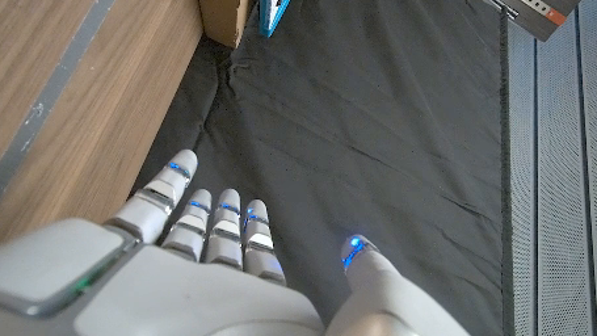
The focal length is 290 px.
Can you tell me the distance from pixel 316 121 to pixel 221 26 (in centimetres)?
25.4

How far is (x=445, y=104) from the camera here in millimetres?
828

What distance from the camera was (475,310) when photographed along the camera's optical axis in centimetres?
64.8

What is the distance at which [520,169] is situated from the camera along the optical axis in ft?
5.379

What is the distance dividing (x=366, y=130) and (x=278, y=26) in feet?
0.969

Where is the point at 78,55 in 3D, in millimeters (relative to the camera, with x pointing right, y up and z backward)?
(-161, 75, -208)

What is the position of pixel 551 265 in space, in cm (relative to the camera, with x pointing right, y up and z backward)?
(111.2, -40.5, -133.0)

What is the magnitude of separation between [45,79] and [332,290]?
493 millimetres

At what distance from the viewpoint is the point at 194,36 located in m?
0.491

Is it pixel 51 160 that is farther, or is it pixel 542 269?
pixel 542 269

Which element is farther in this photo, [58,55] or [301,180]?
[301,180]

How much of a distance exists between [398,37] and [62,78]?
32.10 inches

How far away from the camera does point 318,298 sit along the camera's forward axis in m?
0.515

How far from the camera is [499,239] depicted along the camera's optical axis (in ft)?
2.450

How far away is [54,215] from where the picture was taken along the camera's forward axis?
24.0 centimetres

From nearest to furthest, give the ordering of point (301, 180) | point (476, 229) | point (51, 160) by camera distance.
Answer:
point (51, 160)
point (301, 180)
point (476, 229)

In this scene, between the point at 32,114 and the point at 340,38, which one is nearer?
the point at 32,114

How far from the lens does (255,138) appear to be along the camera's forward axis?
567 mm

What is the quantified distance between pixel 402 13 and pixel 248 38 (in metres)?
0.484

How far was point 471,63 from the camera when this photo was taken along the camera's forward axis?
3.065 ft

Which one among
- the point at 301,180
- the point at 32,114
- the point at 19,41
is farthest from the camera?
the point at 301,180

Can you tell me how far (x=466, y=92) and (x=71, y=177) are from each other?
950mm

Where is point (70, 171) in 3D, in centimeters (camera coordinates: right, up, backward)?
(-20.2, -0.3, -24.5)
